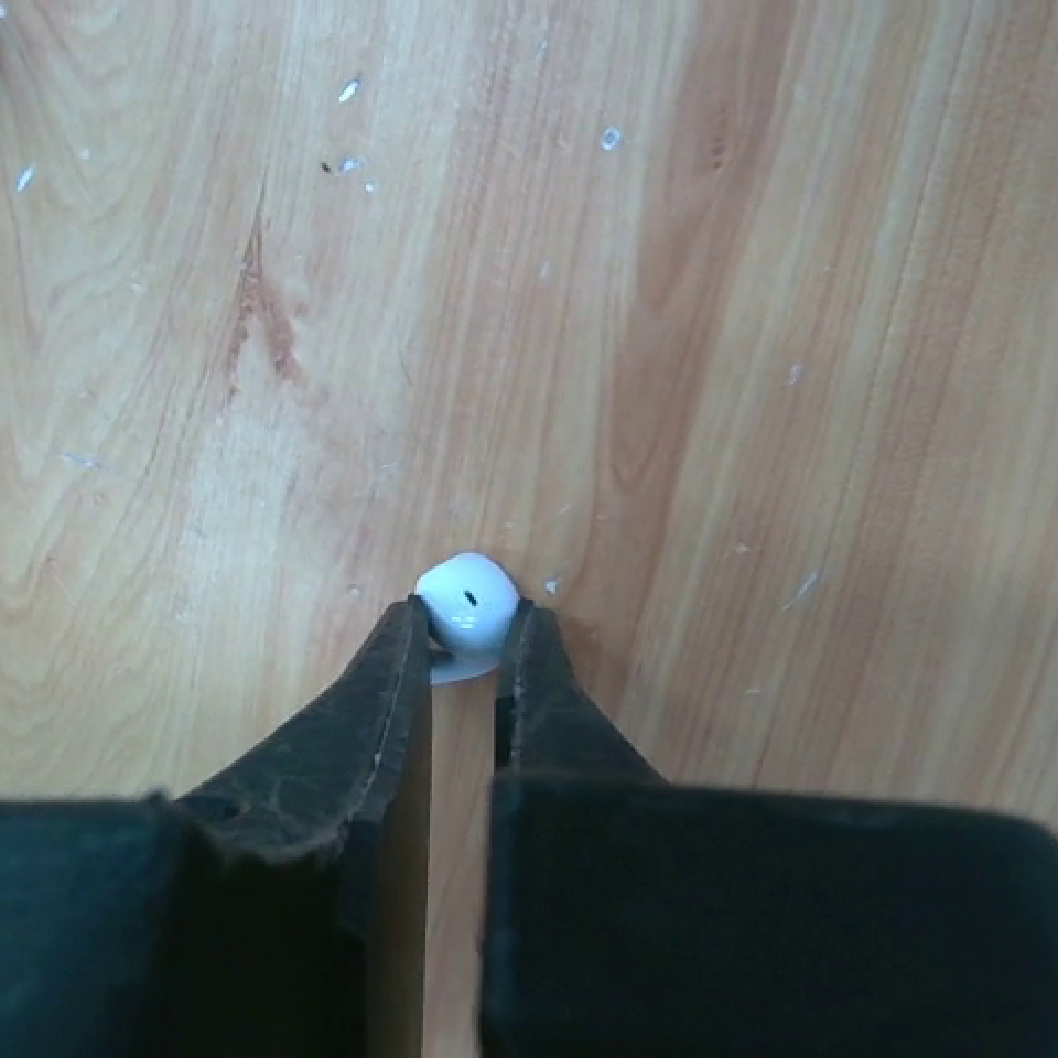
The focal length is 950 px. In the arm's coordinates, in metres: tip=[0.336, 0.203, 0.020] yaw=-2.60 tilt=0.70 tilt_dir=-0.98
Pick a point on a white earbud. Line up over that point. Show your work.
White earbud: at (468, 594)
Going straight down, the gripper lands at: (462, 623)
Gap right in the image ≈ 0.001 m
Gap up in the image ≈ 0.006 m
Image right, in the arm's axes = (cos(yaw), sin(yaw)) = (cos(-2.60), sin(-2.60)) = (-0.857, -0.516)
Image up, in the arm's axes = (-sin(yaw), cos(yaw)) = (0.516, -0.857)
Move = gap right × image right + gap up × image up = 0.001 × (-0.857, -0.516) + 0.006 × (0.516, -0.857) = (0.002, -0.006) m
Goal = tip + move = (0.336, 0.203) + (0.002, -0.006) = (0.338, 0.197) m
Distance to move = √(0.002² + (-0.006)²) = 0.006 m
Lined up before moving (within 0.02 m)? 0.006 < 0.02, so yes
